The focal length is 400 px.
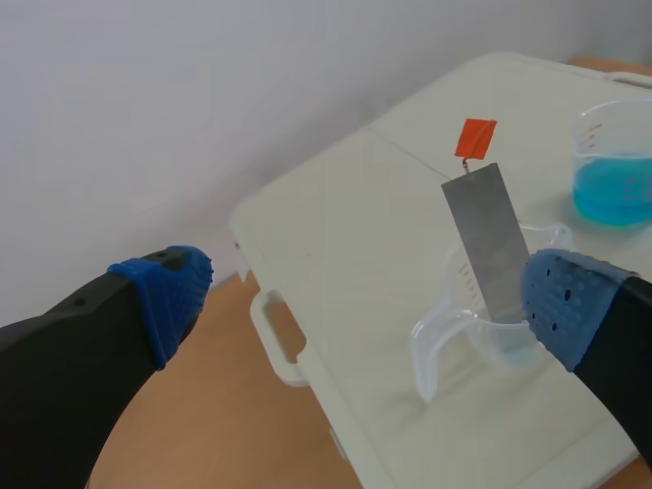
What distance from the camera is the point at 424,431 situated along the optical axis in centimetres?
31.5

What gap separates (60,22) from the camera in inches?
20.99

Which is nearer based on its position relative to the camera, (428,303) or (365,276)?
(428,303)

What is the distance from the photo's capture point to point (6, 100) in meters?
0.549

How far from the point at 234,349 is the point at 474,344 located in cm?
49.0

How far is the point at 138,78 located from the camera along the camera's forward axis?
0.608 meters

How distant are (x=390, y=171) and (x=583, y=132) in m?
0.235

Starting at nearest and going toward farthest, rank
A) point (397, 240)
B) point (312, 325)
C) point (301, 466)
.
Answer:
point (312, 325), point (397, 240), point (301, 466)

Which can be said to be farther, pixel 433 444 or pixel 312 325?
pixel 312 325

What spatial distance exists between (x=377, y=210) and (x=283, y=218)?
0.137 m

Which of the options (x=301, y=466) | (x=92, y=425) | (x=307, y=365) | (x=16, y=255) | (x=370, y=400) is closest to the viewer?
(x=92, y=425)

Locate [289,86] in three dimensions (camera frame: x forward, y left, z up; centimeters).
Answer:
(72.1, 7.2, 30.0)

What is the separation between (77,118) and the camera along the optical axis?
1.962ft

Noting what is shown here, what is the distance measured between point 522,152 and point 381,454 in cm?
38.5

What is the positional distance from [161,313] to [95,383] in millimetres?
22

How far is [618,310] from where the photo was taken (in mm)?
77

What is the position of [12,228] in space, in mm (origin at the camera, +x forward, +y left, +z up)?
(634, 507, 38)

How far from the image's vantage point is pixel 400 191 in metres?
0.520

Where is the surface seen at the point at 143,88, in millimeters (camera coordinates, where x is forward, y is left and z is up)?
(617, 290, 255)

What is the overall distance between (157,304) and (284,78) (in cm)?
69.7

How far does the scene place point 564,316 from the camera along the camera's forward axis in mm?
92

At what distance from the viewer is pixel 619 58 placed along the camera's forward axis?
3.593 feet

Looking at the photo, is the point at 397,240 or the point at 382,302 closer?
the point at 382,302
